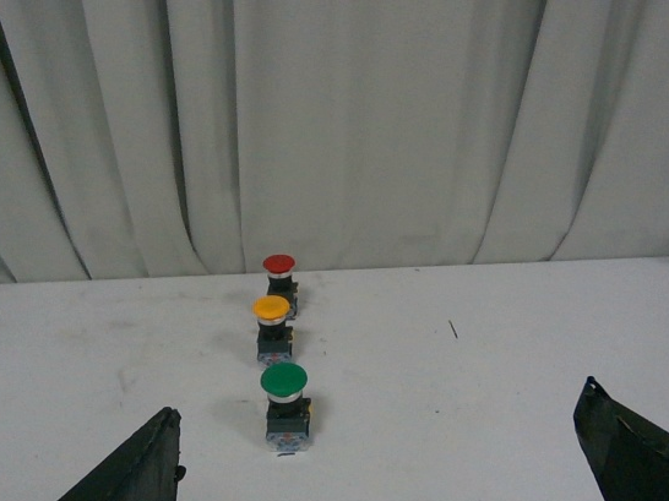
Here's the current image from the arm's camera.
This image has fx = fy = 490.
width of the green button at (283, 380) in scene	3.6 centimetres
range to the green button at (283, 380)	39.3 centimetres
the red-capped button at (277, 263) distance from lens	57.5 centimetres
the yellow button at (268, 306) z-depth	49.0 centimetres
